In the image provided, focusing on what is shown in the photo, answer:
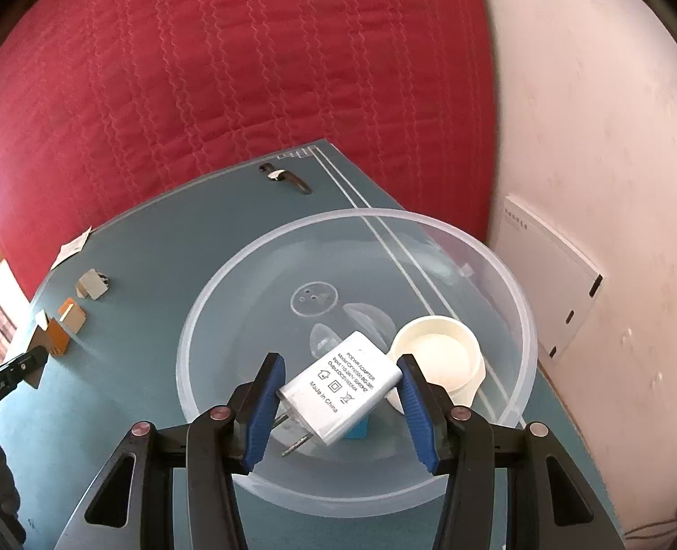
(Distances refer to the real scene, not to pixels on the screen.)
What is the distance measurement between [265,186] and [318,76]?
30.6 centimetres

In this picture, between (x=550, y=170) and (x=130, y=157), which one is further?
(x=550, y=170)

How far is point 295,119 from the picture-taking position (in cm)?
54.0

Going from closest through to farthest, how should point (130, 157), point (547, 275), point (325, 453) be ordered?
point (325, 453)
point (130, 157)
point (547, 275)

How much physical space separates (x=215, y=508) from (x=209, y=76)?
66.2cm

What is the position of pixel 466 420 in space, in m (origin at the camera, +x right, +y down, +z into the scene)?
(0.039, 0.043, 0.069)

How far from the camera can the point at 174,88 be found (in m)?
0.42

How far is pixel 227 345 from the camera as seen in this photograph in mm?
187

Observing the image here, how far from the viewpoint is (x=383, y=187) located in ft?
2.24

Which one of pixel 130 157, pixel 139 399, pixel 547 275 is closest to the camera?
pixel 139 399

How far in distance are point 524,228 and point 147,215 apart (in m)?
0.95

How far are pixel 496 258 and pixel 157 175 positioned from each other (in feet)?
2.23

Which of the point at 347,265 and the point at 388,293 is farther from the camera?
the point at 347,265

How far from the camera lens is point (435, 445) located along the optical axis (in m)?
0.06

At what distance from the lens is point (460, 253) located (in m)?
0.20

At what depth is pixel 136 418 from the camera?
15.0 centimetres

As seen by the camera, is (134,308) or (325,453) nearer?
(325,453)

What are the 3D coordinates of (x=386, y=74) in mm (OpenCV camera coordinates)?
(110, -459, 509)

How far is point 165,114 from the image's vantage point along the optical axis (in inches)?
17.81

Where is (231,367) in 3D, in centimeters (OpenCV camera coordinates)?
(-7.5, 6.4, 17.7)

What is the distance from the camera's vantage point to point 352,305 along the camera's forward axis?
206 millimetres

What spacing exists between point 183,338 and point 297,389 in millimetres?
110

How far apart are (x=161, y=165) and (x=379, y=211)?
564 mm
